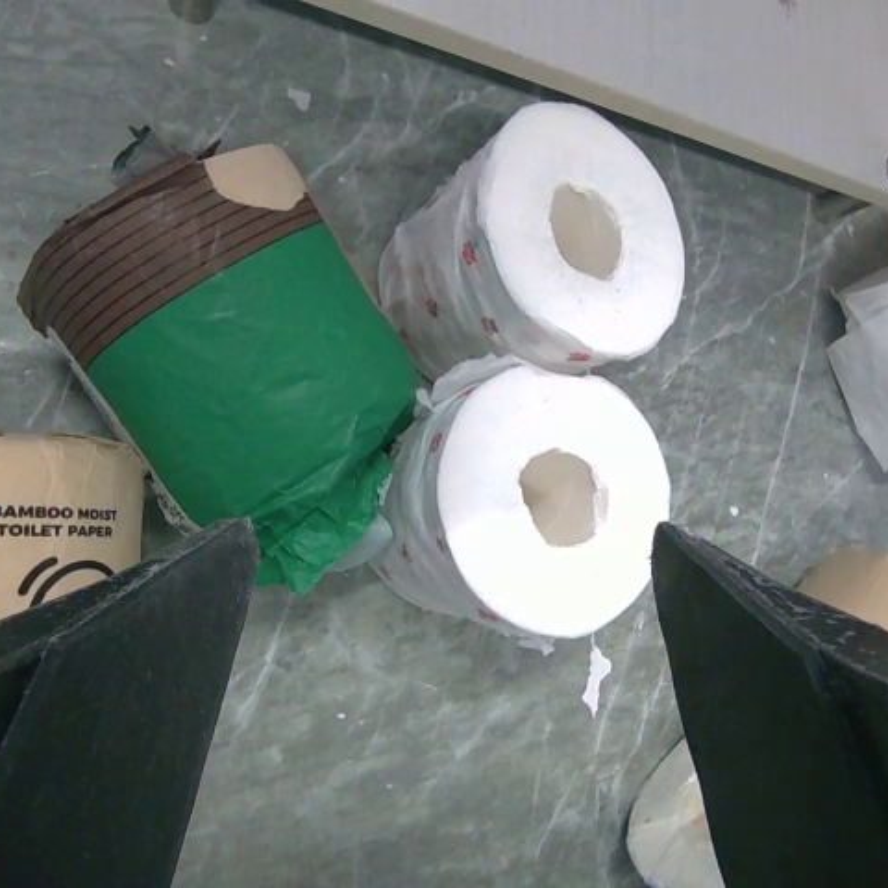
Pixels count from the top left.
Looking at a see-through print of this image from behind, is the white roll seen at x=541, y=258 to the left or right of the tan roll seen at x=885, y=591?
Right.
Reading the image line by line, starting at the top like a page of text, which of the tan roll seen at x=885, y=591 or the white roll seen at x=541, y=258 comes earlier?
The white roll.
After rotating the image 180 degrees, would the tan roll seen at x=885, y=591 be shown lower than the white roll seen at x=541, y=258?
No.
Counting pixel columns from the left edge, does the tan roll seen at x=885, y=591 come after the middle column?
Yes.
